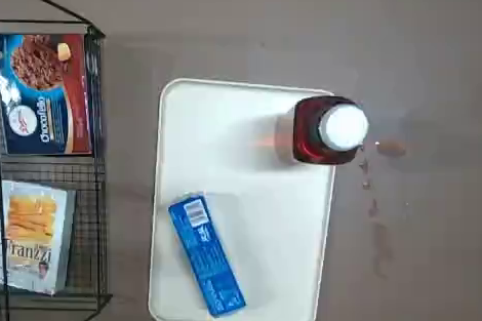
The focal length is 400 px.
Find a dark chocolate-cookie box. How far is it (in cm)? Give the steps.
Location: (42, 93)
Edges: (37, 34), (46, 154)
Span in the image = sqrt((46 - 37)^2 + (154 - 34)^2) = 120 px
Real span: about 15.6 cm
Distance from the camera = focal length * real span / span in the image = 400 * 15.6 / 120 = 52.0 cm
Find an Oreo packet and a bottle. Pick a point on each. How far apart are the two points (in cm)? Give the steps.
Oreo packet: pixel (206, 255), depth: about 56.3 cm
Bottle: pixel (327, 131), depth: about 34.9 cm
Difference across the image: about 17.1 cm
Depth difference = 56.3 - 34.9 = 21.4 cm
Distance = sqrt(difference across the image^2 + depth difference^2) = sqrt(17.1^2 + 21.4^2) = 27.4 cm
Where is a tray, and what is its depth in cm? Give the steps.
Location: (236, 144)
Edges: (154, 200), (327, 214)
Span in the image = sqrt((327 - 154)^2 + (214 - 200)^2) = 174 px
Real span: about 26.7 cm
Distance from the camera = focal length * real span / span in the image = 400 * 26.7 / 174 = 61.4 cm
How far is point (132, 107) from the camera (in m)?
0.589
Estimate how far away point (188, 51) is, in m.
0.575
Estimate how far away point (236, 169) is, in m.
0.600
